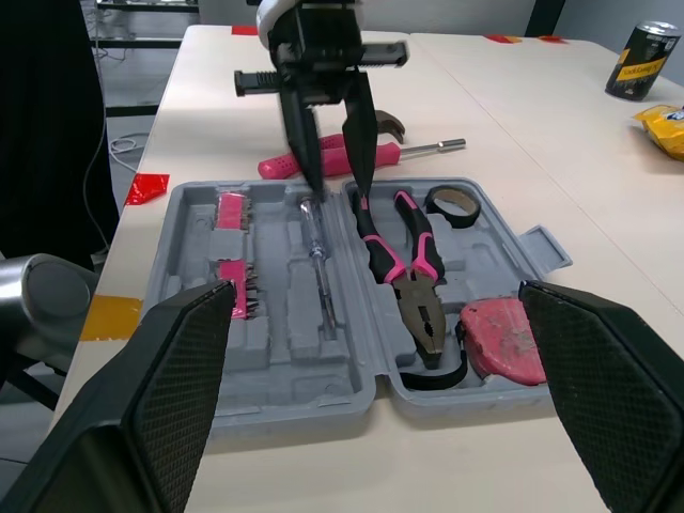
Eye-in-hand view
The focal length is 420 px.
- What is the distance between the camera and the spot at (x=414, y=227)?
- 12.0 inches.
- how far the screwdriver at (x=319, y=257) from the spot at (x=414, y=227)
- 3.0 inches.
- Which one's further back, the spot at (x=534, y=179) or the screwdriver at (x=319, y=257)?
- The spot at (x=534, y=179).
